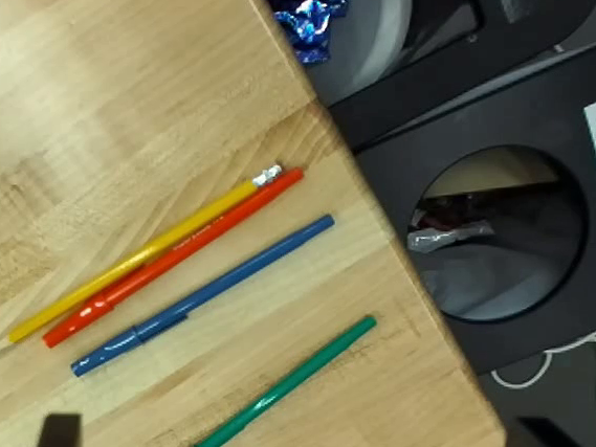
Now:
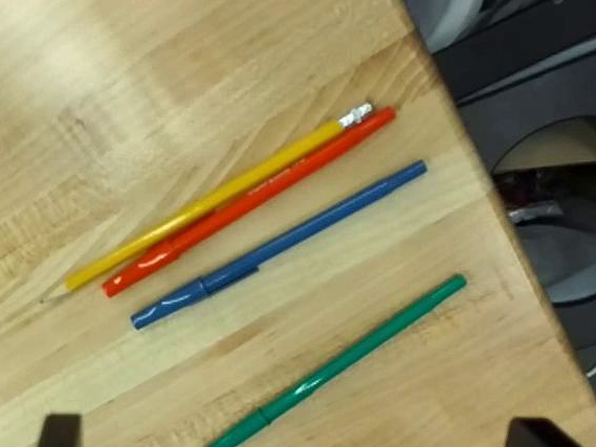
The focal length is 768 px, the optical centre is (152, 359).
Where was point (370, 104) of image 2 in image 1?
[279, 165]
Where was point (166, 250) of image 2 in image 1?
[101, 302]
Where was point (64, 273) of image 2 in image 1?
[7, 327]
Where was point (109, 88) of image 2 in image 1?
[41, 156]
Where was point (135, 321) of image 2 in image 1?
[75, 369]
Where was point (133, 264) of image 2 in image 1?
[71, 316]
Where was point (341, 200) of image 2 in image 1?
[260, 251]
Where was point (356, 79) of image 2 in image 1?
[266, 142]
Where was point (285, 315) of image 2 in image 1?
[215, 357]
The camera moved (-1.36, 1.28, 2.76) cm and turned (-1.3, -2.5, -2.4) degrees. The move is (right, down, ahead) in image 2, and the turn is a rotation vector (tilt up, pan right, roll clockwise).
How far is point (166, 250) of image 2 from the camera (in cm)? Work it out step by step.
In image 1: (101, 302)
Lens distortion: small
Without the rotation = (101, 302) rotated by (1.3, 2.5, 2.4) degrees = (137, 283)
Parallax in y = 283 - 250 = 33 px
Pixels from centre = 283 - 359 = -76 px
Depth = (focal length * move down - pixels from centre * move ahead) / parallax = (768 * 1.28 - (-76) * 2.76) / 33 = (983.04 - (-209.76)) / 33 = 1192.8 / 33 = 36.1 cm
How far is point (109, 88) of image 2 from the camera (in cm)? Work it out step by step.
In image 1: (41, 156)
Lens distortion: small
Without the rotation = (41, 156) rotated by (1.3, 2.5, 2.4) degrees = (83, 135)
Parallax in y = 135 - 88 = 47 px
Pixels from centre = 135 - 359 = -224 px
Depth = (focal length * move down - pixels from centre * move ahead) / parallax = (768 * 1.28 - (-224) * 2.76) / 47 = (983.04 - (-618.24)) / 47 = 1601.28 / 47 = 34.1 cm
